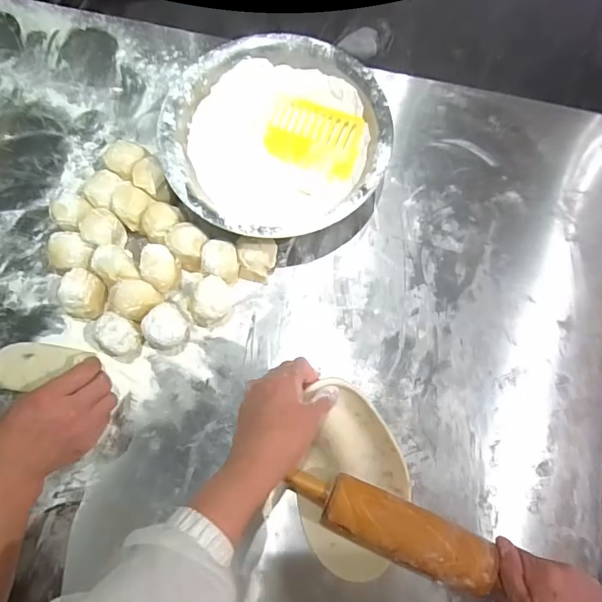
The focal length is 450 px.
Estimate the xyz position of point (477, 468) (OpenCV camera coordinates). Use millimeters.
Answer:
(205, 194, 520)

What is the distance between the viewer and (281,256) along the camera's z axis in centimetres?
59.2

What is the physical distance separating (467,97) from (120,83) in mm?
516

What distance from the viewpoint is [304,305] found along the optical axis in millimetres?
573

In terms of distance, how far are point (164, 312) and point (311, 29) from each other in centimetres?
153.3

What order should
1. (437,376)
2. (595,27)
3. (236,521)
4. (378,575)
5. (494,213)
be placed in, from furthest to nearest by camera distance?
(595,27) > (494,213) > (437,376) > (378,575) > (236,521)

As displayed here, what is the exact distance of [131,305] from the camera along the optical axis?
522 mm

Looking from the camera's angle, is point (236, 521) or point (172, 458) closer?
point (236, 521)

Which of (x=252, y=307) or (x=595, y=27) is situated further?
(x=595, y=27)

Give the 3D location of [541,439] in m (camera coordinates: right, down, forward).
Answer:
(0.285, 0.164, 0.530)

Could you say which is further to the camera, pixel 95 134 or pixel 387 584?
pixel 95 134

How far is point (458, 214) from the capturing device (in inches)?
24.06

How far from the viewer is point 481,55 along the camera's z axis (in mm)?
1636

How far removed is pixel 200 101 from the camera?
0.59 metres

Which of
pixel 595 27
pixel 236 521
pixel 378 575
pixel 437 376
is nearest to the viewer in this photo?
pixel 236 521

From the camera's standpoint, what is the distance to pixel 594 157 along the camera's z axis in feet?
2.12

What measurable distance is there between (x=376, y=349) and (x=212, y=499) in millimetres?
282

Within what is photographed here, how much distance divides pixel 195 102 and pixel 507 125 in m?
0.44

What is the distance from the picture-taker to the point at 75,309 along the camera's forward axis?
536 millimetres

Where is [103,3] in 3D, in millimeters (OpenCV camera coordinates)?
(-724, -1092, 1643)

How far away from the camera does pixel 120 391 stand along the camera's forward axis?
540mm

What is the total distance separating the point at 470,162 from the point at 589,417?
1.202 ft

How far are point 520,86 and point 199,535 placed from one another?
1777 millimetres
